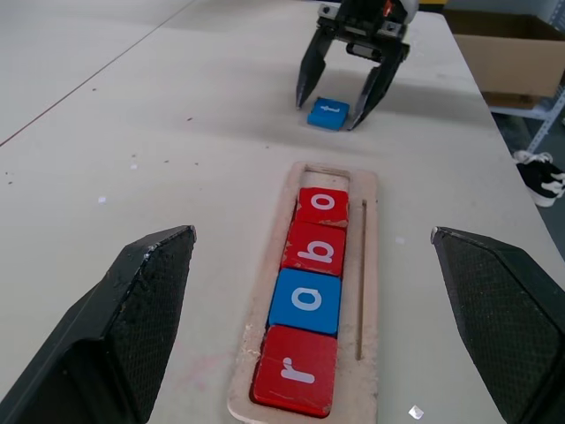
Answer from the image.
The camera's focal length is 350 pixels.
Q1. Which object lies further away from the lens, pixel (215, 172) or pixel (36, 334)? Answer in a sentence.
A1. That's pixel (215, 172).

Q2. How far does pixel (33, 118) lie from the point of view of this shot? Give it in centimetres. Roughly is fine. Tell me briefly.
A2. Somewhere near 27 centimeters.

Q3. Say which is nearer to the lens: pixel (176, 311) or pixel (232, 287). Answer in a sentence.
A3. Pixel (176, 311) is closest.

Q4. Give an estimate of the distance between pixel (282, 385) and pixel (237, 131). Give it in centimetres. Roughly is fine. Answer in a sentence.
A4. That's roughly 20 centimeters.

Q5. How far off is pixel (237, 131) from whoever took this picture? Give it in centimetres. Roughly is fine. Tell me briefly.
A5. 28 centimeters, roughly.

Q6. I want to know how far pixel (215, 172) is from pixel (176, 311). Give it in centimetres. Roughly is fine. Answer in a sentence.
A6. I'd say 16 centimeters.

